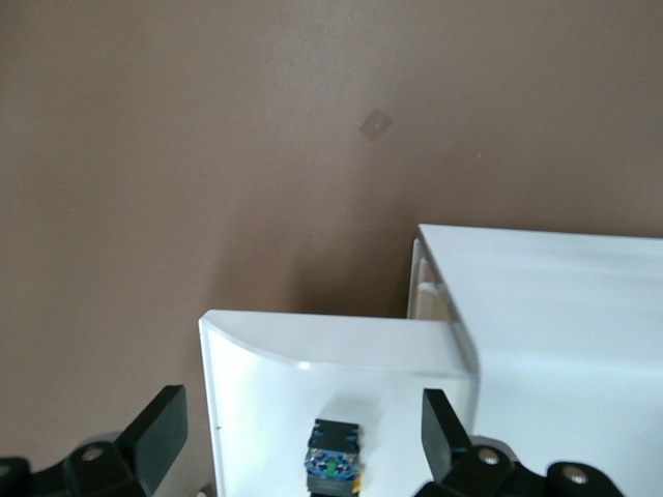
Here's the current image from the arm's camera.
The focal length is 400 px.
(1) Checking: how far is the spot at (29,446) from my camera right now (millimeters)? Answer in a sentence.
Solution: Along the camera's viewing axis, the spot at (29,446) is 586 mm out.
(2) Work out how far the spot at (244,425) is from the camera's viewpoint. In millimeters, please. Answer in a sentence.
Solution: From where the picture was taken, the spot at (244,425) is about 294 mm away.
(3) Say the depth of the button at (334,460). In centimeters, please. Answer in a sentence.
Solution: The button at (334,460) appears at a camera distance of 26.2 cm.
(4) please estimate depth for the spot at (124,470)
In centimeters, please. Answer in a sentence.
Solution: Along the camera's viewing axis, the spot at (124,470) is 10.1 cm out.
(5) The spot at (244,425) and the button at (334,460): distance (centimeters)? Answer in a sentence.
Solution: The actual distance between the spot at (244,425) and the button at (334,460) is close to 7.3 cm.
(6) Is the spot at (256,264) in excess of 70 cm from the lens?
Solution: no
